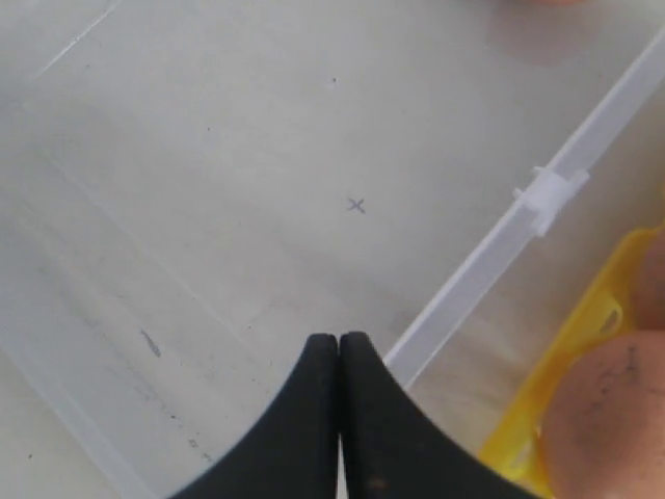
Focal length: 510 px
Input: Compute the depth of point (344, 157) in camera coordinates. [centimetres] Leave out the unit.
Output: 23.6
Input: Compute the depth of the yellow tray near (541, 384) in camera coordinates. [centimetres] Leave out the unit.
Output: 16.7
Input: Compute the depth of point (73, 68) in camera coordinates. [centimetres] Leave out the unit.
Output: 26.5
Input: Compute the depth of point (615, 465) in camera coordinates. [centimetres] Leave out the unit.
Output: 13.2
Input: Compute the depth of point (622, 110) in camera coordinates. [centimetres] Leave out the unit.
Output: 22.9
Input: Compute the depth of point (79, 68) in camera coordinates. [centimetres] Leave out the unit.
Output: 26.5
